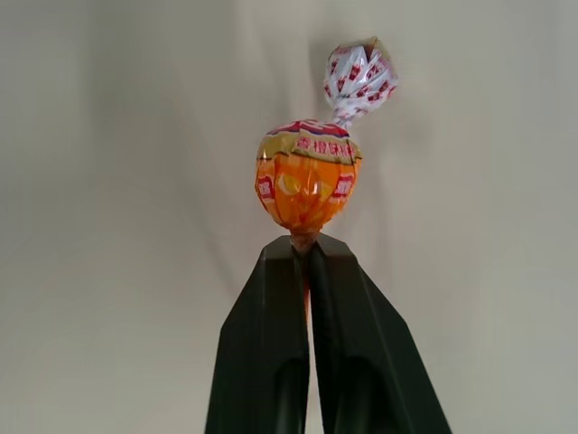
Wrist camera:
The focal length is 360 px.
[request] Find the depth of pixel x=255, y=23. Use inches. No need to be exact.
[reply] approximately 5 inches
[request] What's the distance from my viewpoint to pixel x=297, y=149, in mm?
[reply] approximately 81 millimeters
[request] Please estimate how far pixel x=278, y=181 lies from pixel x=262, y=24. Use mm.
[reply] approximately 79 millimeters
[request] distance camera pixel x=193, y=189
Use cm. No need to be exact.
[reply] approximately 12 centimeters
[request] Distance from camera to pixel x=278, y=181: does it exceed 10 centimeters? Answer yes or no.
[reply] no
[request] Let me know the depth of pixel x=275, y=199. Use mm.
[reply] approximately 82 millimeters
